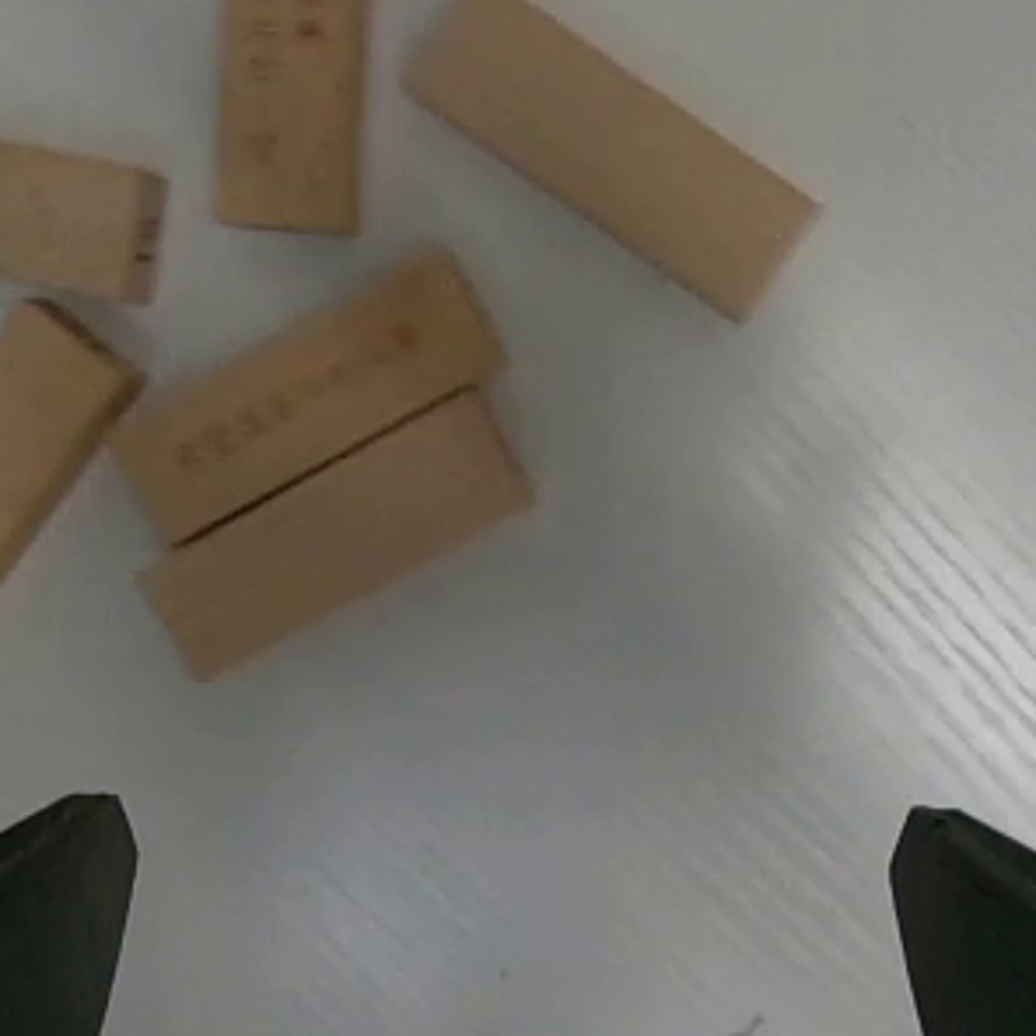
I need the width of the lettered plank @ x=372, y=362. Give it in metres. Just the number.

0.024

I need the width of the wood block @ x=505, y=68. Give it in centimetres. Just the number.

2.5

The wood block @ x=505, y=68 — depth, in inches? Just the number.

9.5

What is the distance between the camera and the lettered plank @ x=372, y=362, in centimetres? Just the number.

25.3

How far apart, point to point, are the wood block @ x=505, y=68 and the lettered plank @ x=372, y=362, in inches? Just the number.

2.2

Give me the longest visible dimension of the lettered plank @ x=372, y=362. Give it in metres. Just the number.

0.073

